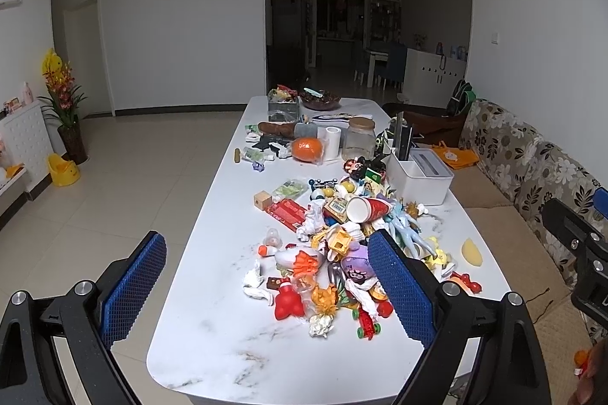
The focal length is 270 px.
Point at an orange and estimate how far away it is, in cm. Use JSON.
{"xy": [307, 148], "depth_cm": 89.0}
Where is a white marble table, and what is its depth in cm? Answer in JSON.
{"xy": [224, 357], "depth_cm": 35.5}
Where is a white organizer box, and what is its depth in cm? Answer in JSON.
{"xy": [417, 176], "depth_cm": 63.9}
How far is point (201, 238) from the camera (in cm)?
61.0
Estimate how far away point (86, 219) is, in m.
1.636
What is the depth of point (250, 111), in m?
1.395
